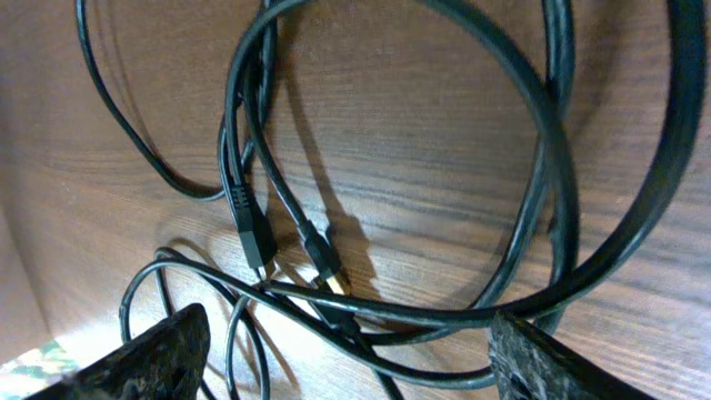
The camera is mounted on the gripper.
**Question:** How far is the spot at (612, 366) from where the picture was taken?
**Answer:** 4.6 in

**Question:** Is the spot at (574, 212) further away from the camera than the spot at (186, 55)? (yes/no)
**Answer:** no

**Question:** Can you tell how far the spot at (618, 176) is from the camera?
**Answer:** 4.0 in

